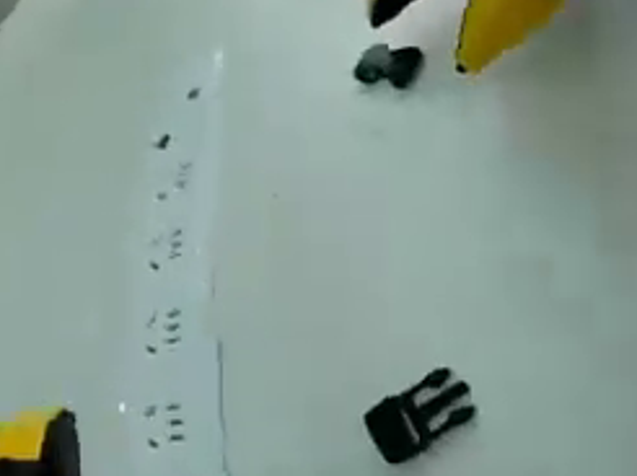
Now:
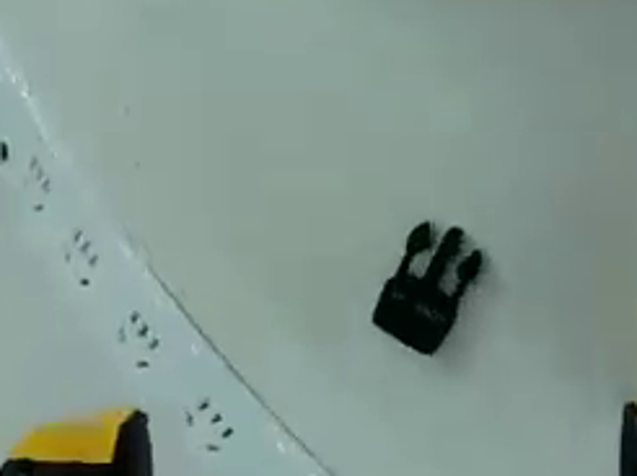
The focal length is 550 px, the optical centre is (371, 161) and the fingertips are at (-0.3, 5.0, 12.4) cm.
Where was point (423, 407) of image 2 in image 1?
out of view
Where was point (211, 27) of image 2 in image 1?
[388, 166]
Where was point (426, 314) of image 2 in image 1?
[411, 431]
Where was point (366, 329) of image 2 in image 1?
[354, 422]
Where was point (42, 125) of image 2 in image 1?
[209, 146]
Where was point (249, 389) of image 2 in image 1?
[221, 414]
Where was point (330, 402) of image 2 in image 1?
[282, 459]
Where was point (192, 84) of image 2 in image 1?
[348, 191]
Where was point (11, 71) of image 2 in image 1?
[214, 95]
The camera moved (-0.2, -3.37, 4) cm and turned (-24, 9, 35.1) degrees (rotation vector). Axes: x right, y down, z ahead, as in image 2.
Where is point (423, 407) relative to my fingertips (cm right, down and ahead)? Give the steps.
Match in image 1: out of view, so can't triangulate
Depth ~ 13.8 cm
Right of the camera ~ 1.4 cm
Down from the camera ~ 6.7 cm
From the fingertips = (right, down, depth) - fingertips = (1.4, 6.7, 13.8) - (-0.3, 5.0, 12.4) = (1.7, 1.7, 1.4) cm
Would closing now pinch that exact spot? maybe
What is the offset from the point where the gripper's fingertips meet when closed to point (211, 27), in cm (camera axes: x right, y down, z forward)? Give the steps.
Match in image 1: (388, 166)
Lens distortion: too large to triangulate
Depth ~ 15.5 cm
Right of the camera ~ -4.8 cm
Down from the camera ~ -4.0 cm
From the fingertips = (right, down, depth) - fingertips = (-4.8, -4.0, 15.5) - (-0.3, 5.0, 12.4) = (-4.5, -9.0, 3.1) cm
Would closing now pinch that exact spot? no
